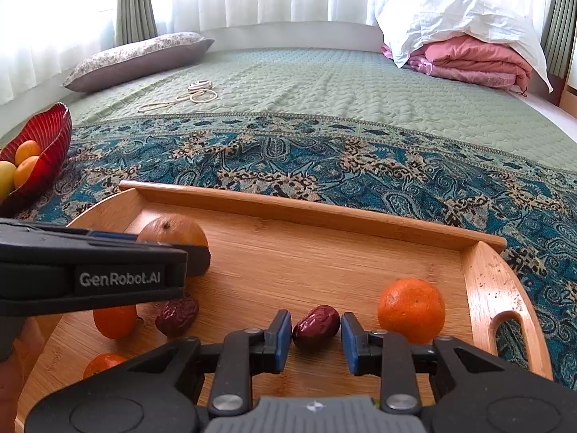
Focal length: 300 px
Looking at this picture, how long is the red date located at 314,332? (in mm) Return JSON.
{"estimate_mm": 30}
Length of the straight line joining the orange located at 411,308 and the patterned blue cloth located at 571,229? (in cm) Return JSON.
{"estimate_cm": 28.2}
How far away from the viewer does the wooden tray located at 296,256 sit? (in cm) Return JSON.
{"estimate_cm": 22.3}
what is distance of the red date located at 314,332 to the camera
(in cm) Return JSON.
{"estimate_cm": 16.0}
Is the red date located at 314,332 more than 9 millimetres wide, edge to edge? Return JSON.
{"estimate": true}
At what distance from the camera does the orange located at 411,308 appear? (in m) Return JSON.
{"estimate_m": 0.155}
